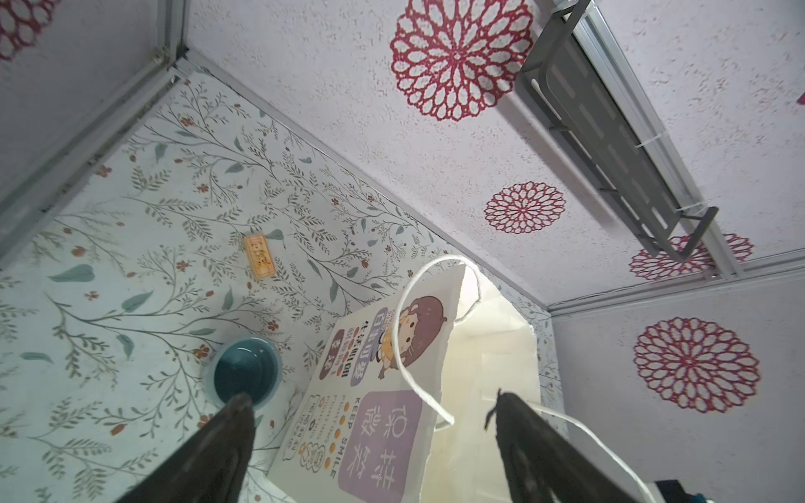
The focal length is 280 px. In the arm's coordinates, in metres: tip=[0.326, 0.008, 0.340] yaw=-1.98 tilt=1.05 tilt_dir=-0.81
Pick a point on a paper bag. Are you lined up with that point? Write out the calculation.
Paper bag: pixel (362, 449)
Spot straight below the gripper: (221, 403)
Offset right in the image ≈ 0.083 m
Offset up in the image ≈ -0.031 m
Image right, in the arm's axes = (cos(yaw), sin(yaw)) = (cos(-1.98), sin(-1.98)) = (-0.398, -0.917)
Image up, in the arm's axes = (-sin(yaw), cos(yaw)) = (0.917, -0.398)
Move = offset right · image right + offset up · image up = 0.083 · (-0.398, -0.917) + (-0.031) · (0.917, -0.398) = (-0.061, -0.064) m
Goal = tip + move = (0.326, 0.008) + (-0.061, -0.064) = (0.265, -0.056) m
Distance to move = √((-0.061)² + (-0.064)²) = 0.088 m
Lined up (within 0.02 m)? 0.088 ≥ 0.02, so no
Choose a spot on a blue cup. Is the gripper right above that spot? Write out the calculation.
Blue cup: pixel (244, 369)
Spot straight below the gripper: (221, 403)
Offset right in the image ≈ 0.018 m
Offset up in the image ≈ 0.036 m
Image right, in the arm's axes = (cos(yaw), sin(yaw)) = (cos(-1.98), sin(-1.98)) = (-0.398, -0.917)
Image up, in the arm's axes = (-sin(yaw), cos(yaw)) = (0.917, -0.398)
Move = offset right · image right + offset up · image up = 0.018 · (-0.398, -0.917) + 0.036 · (0.917, -0.398) = (0.026, -0.031) m
Goal = tip + move = (0.326, 0.008) + (0.026, -0.031) = (0.352, -0.023) m
Distance to move = √(0.026² + (-0.031)²) = 0.040 m
Lined up (within 0.02 m)? 0.040 ≥ 0.02, so no
